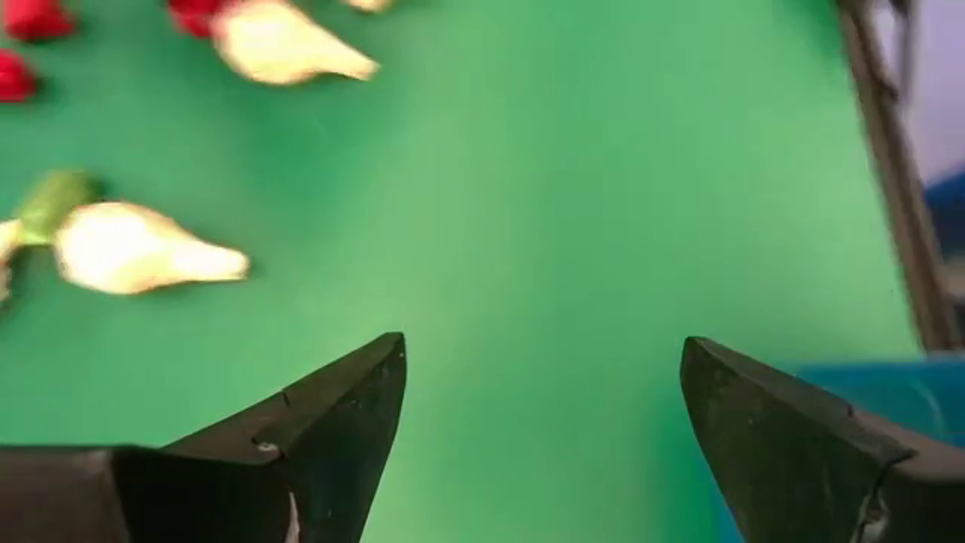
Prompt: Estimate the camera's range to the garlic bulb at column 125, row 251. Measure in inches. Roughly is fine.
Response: 8 inches.

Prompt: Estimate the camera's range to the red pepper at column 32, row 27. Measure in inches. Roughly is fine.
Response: 10 inches.

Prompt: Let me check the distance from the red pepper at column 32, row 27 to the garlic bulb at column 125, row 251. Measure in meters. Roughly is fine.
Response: 0.16 meters.

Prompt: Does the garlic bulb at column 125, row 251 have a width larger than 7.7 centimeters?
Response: No.

